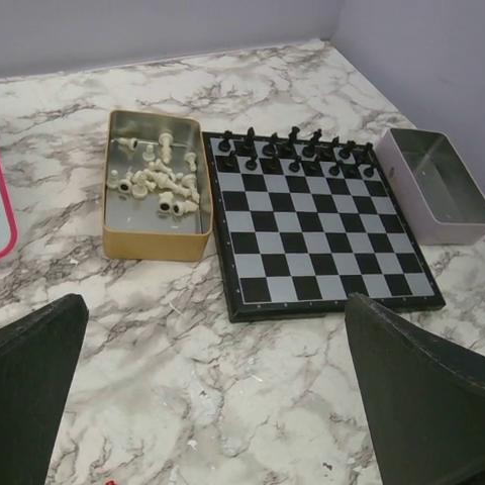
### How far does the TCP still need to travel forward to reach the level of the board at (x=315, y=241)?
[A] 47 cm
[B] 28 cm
B

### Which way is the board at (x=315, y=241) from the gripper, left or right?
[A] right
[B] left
A

